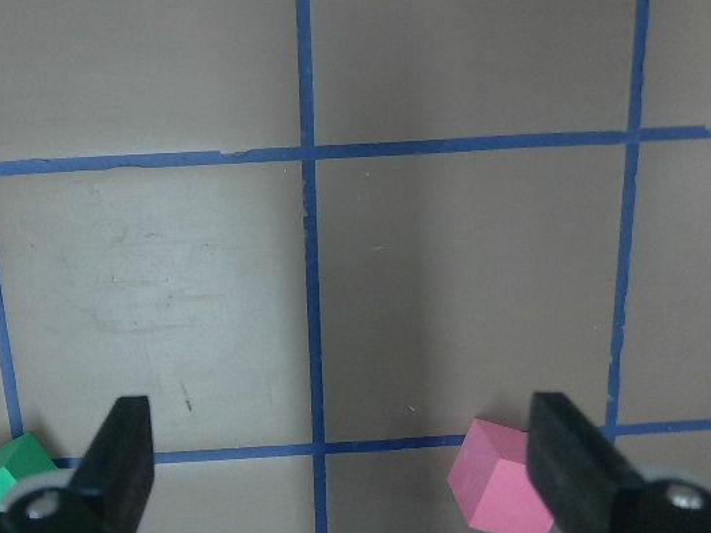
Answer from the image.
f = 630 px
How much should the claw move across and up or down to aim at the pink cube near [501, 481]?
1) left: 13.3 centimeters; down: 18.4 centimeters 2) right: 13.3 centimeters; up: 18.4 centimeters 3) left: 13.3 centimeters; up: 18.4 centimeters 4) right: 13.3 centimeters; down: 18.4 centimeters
4)
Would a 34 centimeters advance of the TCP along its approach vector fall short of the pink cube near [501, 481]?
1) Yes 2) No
2)
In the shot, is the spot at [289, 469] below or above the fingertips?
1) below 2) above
1)
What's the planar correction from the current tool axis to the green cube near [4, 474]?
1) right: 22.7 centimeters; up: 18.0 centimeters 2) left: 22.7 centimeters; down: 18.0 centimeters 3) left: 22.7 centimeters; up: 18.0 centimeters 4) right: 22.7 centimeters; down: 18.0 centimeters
2)
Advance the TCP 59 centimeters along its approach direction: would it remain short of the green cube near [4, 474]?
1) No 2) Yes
1)
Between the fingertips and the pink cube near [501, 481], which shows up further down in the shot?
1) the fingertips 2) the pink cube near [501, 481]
2)
